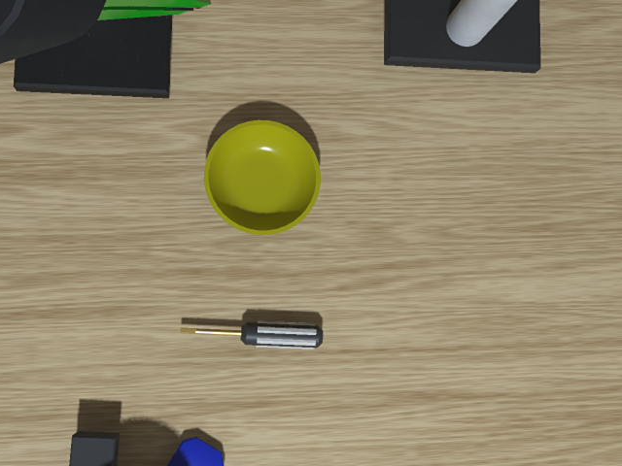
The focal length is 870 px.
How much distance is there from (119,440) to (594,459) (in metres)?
0.313

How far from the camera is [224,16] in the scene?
588 mm

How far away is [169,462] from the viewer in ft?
1.771

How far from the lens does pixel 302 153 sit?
22.35 inches

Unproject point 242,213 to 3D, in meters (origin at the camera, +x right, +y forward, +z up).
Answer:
(-0.045, 0.566, 0.013)

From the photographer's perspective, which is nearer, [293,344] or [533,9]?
[293,344]

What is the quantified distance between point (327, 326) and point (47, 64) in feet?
0.810

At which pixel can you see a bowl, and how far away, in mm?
(261, 177), 574 mm

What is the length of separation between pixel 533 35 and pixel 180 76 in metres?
0.243

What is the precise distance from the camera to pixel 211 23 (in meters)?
0.587

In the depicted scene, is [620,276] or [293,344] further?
[620,276]

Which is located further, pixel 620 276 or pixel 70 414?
pixel 620 276

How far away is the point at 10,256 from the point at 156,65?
0.506 ft

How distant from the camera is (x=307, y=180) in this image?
568 mm

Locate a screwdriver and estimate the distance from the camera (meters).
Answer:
[271, 334], 0.550 meters

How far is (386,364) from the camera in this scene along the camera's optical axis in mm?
572

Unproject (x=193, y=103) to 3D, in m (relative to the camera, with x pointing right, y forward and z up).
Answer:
(-0.078, 0.578, 0.086)

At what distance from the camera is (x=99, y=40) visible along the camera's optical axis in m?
0.561

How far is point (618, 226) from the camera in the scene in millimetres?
604
